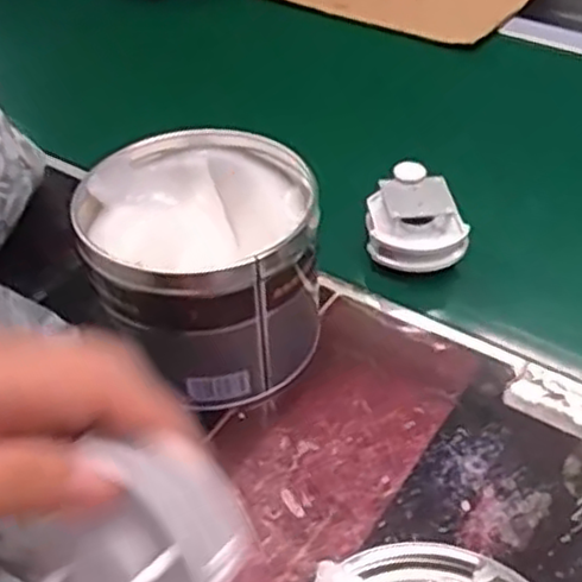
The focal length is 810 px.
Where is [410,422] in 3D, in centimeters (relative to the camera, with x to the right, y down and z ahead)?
(6.5, 7.2, 43.8)

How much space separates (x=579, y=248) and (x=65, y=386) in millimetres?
845

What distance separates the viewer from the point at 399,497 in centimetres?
40.3

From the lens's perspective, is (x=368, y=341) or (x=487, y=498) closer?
(x=487, y=498)

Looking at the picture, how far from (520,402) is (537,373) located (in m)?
0.025

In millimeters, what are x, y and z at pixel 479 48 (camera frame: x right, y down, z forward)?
(186, -238, 805)

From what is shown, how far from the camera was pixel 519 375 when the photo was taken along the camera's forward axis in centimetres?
46.2

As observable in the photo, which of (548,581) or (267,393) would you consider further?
(267,393)

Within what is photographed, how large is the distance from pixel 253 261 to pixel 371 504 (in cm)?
13.5

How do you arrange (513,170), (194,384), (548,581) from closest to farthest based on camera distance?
(548,581) < (194,384) < (513,170)

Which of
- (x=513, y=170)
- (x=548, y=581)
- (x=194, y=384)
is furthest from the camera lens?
(x=513, y=170)

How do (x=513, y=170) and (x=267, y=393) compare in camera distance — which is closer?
(x=267, y=393)

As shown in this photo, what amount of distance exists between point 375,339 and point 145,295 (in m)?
0.157

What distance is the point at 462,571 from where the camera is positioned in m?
0.368

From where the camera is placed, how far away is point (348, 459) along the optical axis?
1.382 ft

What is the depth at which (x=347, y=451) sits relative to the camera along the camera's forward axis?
425 mm

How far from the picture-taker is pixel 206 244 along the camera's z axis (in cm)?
46.9

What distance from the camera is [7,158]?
1.684ft

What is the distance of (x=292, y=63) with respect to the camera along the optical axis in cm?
88.4

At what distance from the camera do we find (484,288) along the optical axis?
104.0cm

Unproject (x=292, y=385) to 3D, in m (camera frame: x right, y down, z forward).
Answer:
(0.001, 0.055, 0.462)

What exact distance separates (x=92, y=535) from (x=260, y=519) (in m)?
0.171

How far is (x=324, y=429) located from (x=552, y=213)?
61.4 centimetres
